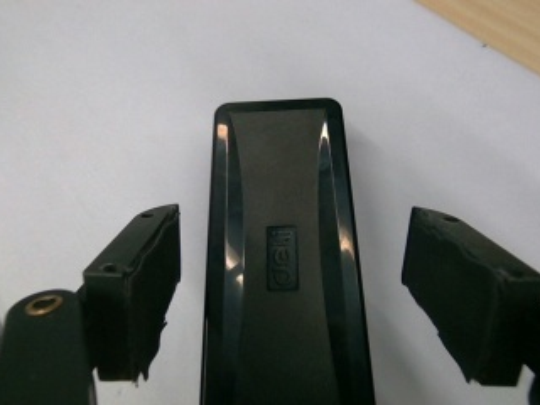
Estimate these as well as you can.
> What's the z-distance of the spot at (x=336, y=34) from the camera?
It's 189 mm away.
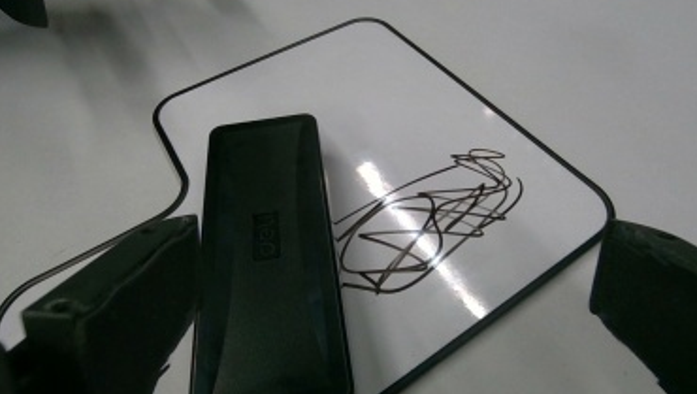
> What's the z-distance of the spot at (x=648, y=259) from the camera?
It's 74 mm away.
